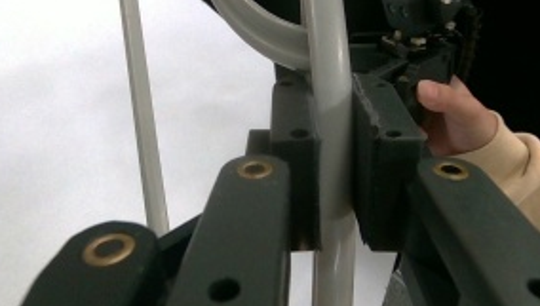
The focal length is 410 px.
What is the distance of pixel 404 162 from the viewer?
82 millimetres

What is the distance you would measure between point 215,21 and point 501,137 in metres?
0.379

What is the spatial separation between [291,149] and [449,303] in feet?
0.135

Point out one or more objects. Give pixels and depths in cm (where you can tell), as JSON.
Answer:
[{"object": "curved hook", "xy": [231, 0], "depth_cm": 13.0}, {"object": "thin rod", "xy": [135, 71]}]

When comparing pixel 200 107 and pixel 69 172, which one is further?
pixel 200 107

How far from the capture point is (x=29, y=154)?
28.3 centimetres

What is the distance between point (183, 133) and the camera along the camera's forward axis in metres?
0.372

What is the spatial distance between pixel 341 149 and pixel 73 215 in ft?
0.732

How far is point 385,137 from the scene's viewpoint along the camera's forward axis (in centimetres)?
8.1

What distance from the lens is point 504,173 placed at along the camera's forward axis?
1.109 ft

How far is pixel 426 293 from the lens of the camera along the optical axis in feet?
0.245

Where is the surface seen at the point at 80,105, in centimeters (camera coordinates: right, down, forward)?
(-14.6, -3.7, 33.4)

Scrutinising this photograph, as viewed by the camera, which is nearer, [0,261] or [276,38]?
[276,38]

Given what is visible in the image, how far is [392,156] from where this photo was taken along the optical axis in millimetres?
81

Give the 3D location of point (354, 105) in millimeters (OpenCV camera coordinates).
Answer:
(21, -12, 101)

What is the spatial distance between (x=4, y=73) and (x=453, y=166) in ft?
1.103

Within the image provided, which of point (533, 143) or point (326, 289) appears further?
point (533, 143)

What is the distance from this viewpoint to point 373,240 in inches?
3.53
